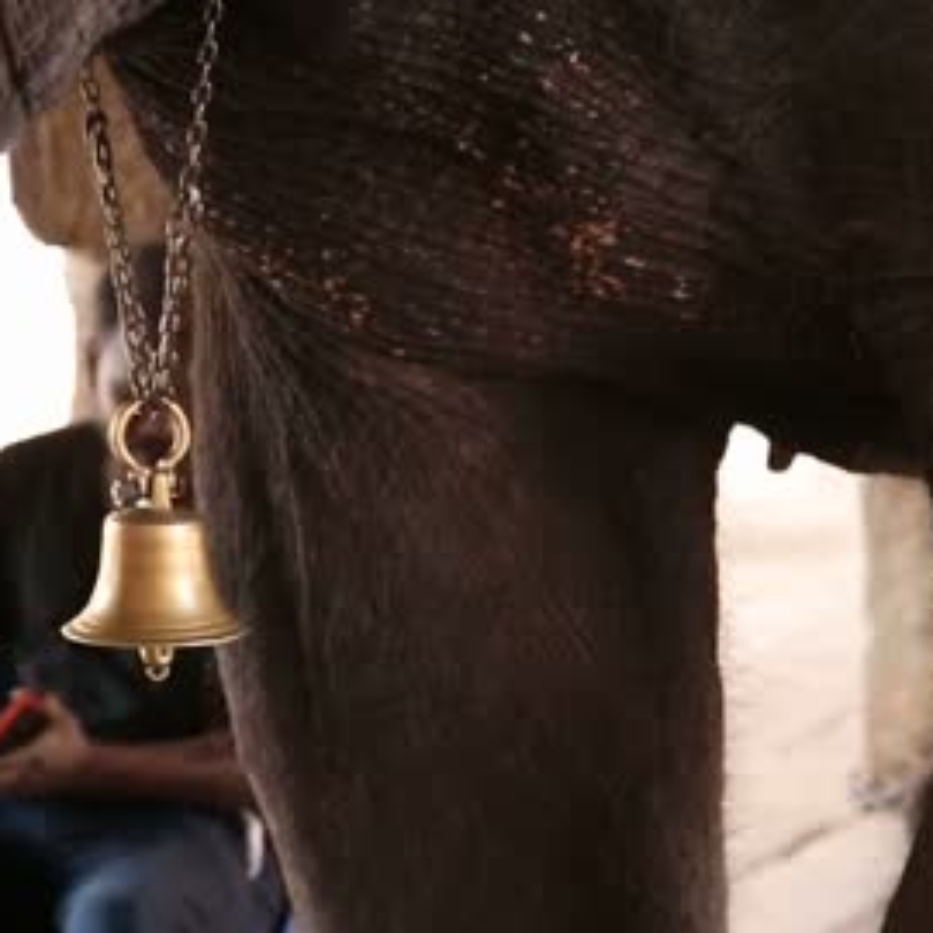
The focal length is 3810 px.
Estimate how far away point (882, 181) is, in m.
3.090
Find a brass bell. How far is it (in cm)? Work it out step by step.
Location: (153, 571)
Edge pixels: (139, 406), (153, 679)
Span in the image = √((153 − 139)² + (679 − 406)²) = 273 px
Actual span ≈ 23.9 cm
Depth = focal length × actual span ÷ span in the image = 3810 × 23.9 ÷ 273 = 333.5 cm
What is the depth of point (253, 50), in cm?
320.8
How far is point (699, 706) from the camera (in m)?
3.507
